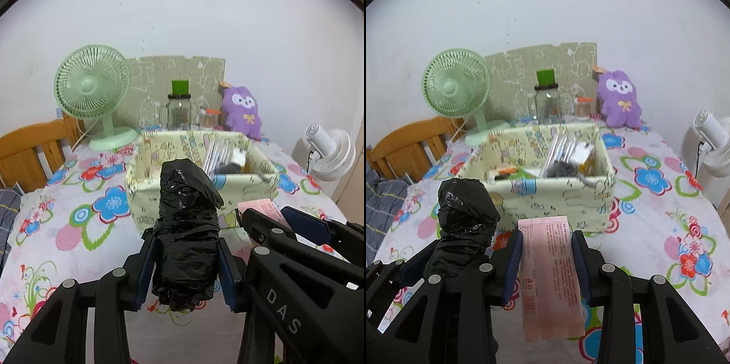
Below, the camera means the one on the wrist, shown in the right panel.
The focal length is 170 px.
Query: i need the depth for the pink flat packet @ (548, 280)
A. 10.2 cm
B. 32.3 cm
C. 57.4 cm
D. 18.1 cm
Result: A. 10.2 cm
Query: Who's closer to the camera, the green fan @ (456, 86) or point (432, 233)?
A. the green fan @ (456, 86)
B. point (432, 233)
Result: B. point (432, 233)
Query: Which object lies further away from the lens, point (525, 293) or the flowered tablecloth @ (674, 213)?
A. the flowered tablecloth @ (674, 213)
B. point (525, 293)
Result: A. the flowered tablecloth @ (674, 213)
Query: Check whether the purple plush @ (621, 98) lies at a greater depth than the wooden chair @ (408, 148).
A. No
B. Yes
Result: A. No
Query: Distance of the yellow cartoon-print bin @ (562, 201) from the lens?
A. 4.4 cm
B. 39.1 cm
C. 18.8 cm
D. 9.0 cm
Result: C. 18.8 cm
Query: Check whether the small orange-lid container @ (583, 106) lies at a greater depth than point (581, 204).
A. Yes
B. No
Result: A. Yes
